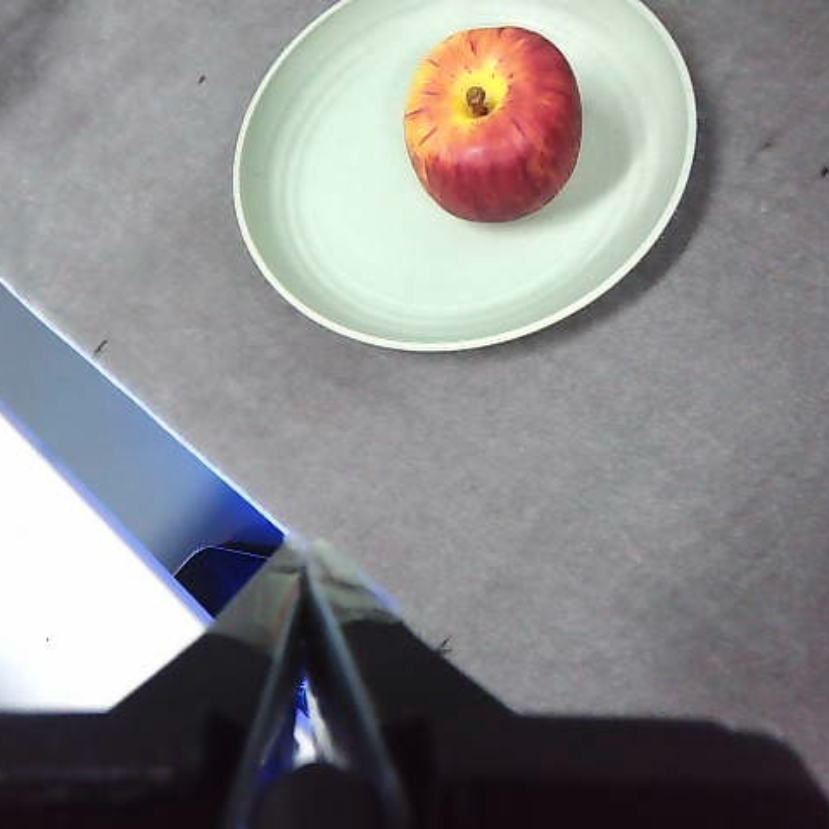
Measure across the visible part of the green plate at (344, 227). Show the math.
Actual span ~ 19.5 cm
Edge pixels: (234, 176), (688, 176)
Span in pixels = 688 - 234 = 454 px
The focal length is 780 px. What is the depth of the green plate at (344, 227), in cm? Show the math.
Depth = focal length * actual span / span in pixels = 780 * 19.5 / 454 = 33.5 cm
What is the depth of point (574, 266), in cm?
32.6
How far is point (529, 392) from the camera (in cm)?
32.4
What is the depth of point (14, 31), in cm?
47.6
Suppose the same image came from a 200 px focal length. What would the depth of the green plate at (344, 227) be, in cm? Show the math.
Depth = focal length * actual span / span in pixels = 200 * 19.5 / 454 = 8.6 cm
